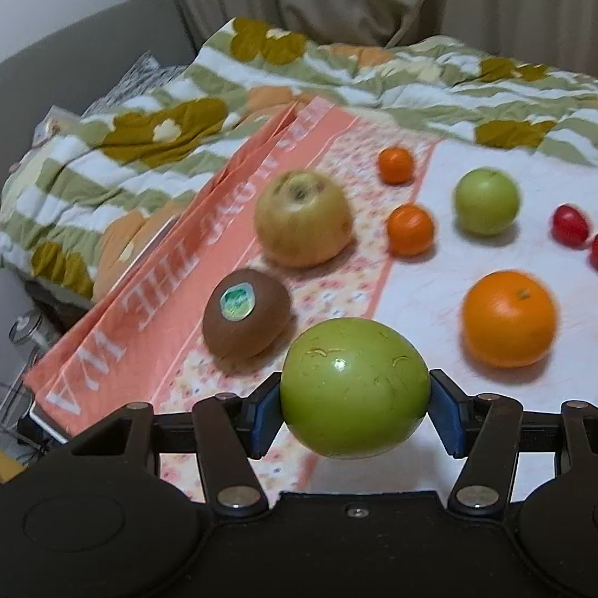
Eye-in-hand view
In this image, which is closer: the green apple seen at x=486, y=193 or the round green apple-like fruit seen at x=353, y=381?
Answer:
The round green apple-like fruit
